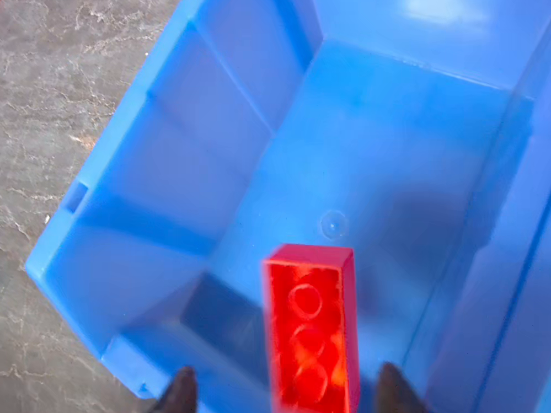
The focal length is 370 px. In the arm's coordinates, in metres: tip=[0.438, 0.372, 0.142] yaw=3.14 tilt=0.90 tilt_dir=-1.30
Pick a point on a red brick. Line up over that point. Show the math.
Red brick: pixel (312, 339)
Where the gripper would land: (326, 371)
Error right in the picture: about -0.004 m
Error up in the picture: about 0.011 m
Picture right, in the arm's axes = (cos(yaw), sin(yaw)) = (cos(3.14), sin(3.14)) = (-1.000, 0.002)
Picture up, in the arm's axes = (-sin(yaw), cos(yaw)) = (-0.002, -1.000)
Move = error right * picture right + error up * picture up = -0.004 * (-1.000, 0.002) + 0.011 * (-0.002, -1.000) = (0.004, -0.011) m
New position = tip + move = (0.438, 0.372) + (0.004, -0.011) = (0.442, 0.361) m
Distance to move = sqrt(0.004^2 + (-0.011)^2) = 0.012 m
Lined up before moving (within 0.02 m)? 0.012 < 0.02, so yes
